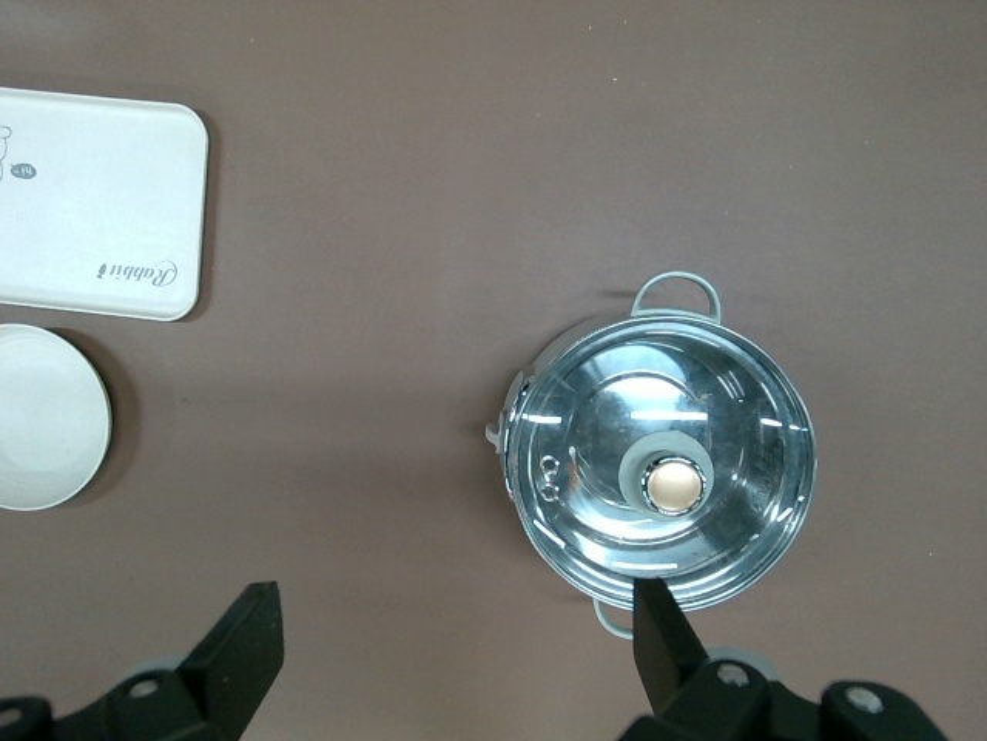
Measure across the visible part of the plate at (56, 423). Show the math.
Physical size ≈ 17.8 cm
Edges: (55, 335), (55, 504)
Size in the image = 504 - 335 = 169 px
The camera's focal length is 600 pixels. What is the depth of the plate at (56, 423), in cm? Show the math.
Distance = focal length · physical size / size in the image = 600 · 17.8 / 169 = 63.2 cm
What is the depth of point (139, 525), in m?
0.647
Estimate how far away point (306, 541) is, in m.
0.637
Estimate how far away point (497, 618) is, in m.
0.631
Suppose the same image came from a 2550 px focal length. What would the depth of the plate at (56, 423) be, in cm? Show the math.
Distance = focal length · physical size / size in the image = 2550 · 17.8 / 169 = 268.6 cm
